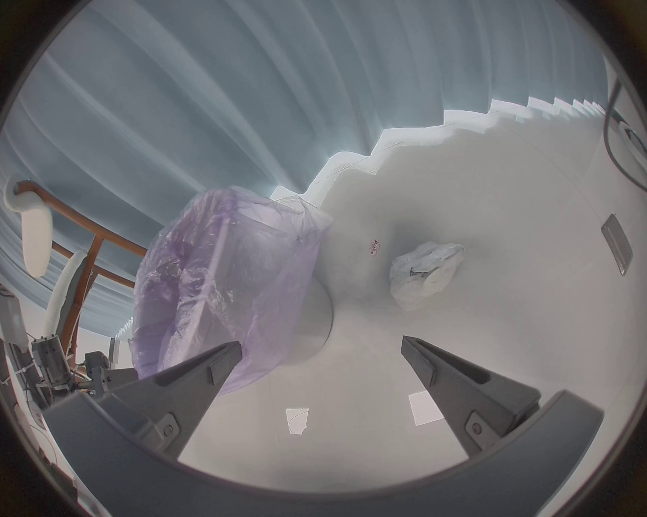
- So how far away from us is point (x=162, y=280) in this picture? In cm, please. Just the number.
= 18.8
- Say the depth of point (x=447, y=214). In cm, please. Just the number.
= 27.9
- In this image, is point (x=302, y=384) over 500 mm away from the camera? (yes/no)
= No.
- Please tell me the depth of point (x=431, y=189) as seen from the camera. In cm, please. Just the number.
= 31.5
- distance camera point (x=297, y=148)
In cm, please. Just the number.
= 39.0
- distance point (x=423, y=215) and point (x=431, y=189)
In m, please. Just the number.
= 0.072
